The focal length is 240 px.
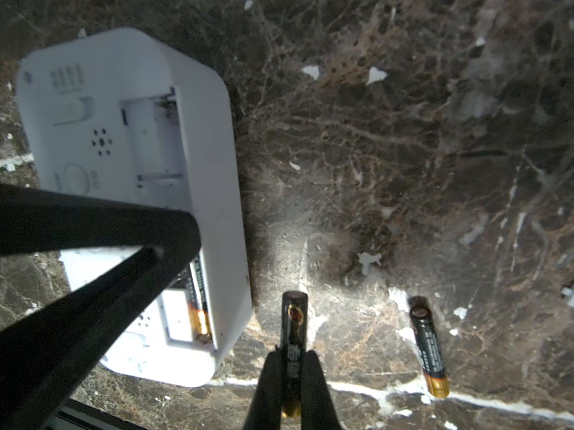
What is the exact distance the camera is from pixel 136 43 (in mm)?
82

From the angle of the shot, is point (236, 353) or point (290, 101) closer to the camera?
point (290, 101)

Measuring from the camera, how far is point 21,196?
5.1 cm

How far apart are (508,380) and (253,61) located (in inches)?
7.60

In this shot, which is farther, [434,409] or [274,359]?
[434,409]

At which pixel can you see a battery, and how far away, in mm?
(292, 319), 88 mm

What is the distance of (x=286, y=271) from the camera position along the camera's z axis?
0.448 feet

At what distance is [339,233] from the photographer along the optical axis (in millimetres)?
124

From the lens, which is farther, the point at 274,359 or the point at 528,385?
the point at 528,385

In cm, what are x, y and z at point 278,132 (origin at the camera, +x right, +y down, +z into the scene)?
(-0.4, -3.8, 12.1)

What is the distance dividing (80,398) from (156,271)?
24.7 cm

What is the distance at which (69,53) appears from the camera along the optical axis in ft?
0.289

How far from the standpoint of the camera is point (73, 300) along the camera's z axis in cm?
7.0

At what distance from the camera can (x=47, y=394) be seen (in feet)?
0.180

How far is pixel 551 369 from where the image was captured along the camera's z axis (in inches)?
4.36

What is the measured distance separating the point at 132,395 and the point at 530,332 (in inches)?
10.71

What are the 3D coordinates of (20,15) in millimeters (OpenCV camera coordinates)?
(-156, -109, 146)
